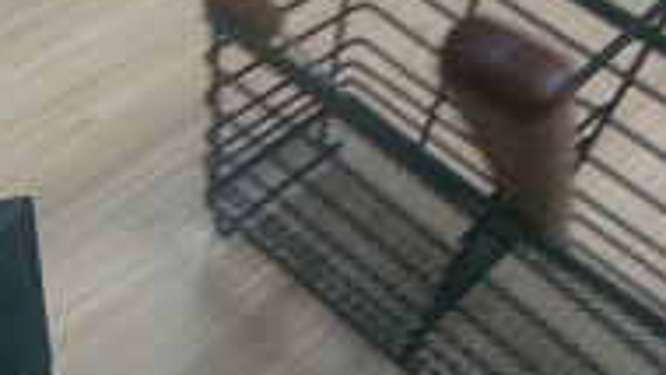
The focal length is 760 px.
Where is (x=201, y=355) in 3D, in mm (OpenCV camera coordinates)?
(-47, 60, 272)

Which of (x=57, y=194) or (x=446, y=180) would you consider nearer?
(x=446, y=180)

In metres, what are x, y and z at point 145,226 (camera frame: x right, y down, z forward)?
(-0.075, 0.015, 0.303)

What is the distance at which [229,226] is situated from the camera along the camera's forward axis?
1.009 feet

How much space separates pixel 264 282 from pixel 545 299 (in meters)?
0.112

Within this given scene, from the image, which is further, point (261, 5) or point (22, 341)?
point (261, 5)

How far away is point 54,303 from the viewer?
0.910 ft

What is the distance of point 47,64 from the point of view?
1.152ft

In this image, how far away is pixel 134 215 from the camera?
1.003 ft

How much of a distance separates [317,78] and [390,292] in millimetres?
129

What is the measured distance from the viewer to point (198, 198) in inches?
12.41

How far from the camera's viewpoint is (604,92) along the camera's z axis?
0.391 meters

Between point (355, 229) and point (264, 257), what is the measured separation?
0.040m

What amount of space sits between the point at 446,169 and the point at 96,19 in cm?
25.7

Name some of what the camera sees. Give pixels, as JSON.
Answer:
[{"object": "basket", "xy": [541, 310]}]

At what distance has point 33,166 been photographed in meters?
0.315

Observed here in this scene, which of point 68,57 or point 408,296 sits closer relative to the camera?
point 408,296

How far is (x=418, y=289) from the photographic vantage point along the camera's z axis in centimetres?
30.1
